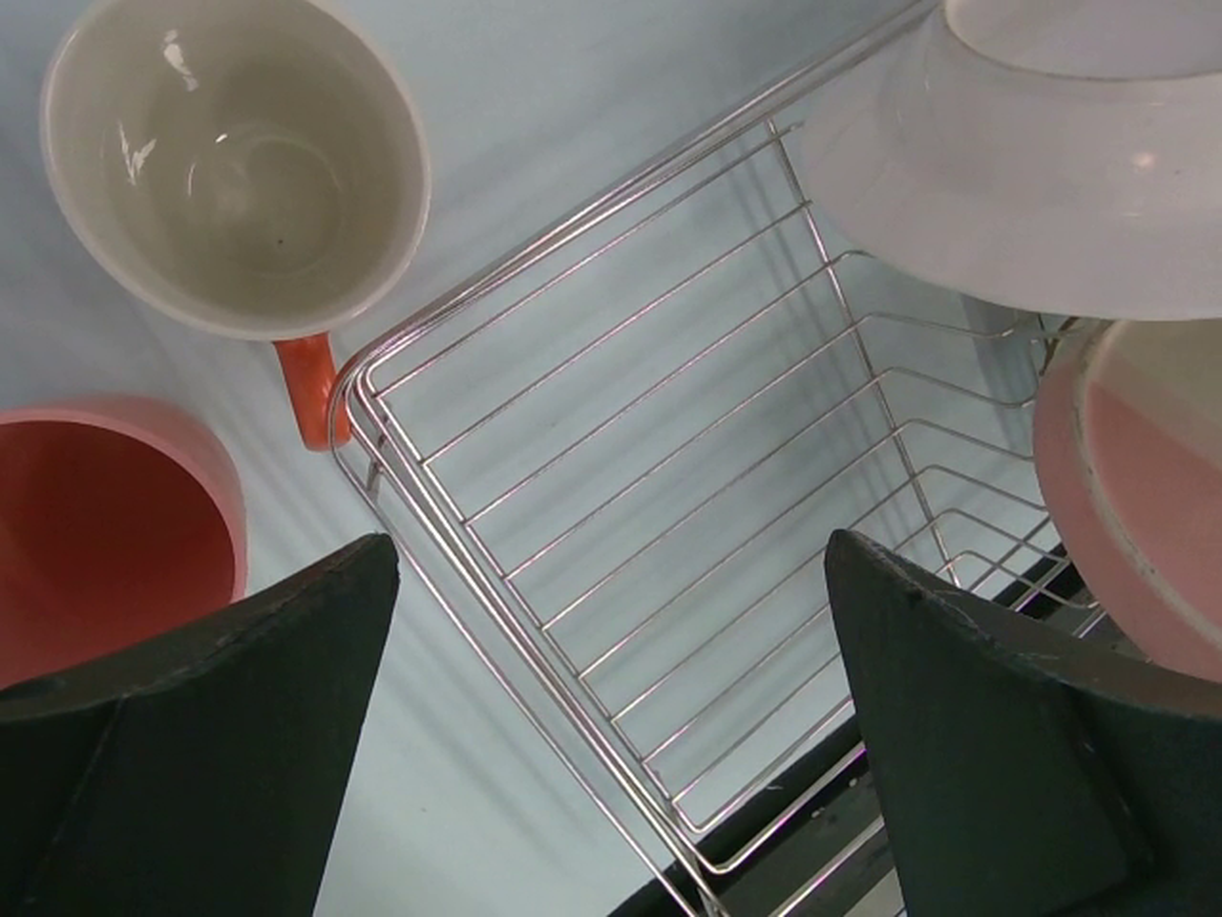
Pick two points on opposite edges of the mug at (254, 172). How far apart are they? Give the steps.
Actual span ≈ 8.1 cm
Edge pixels: (143, 300), (367, 42)
Apparent span = √((367 − 143)² + (300 − 42)²) = 342 px
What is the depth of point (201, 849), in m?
0.08
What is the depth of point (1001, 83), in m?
0.22
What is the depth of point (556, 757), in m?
0.36
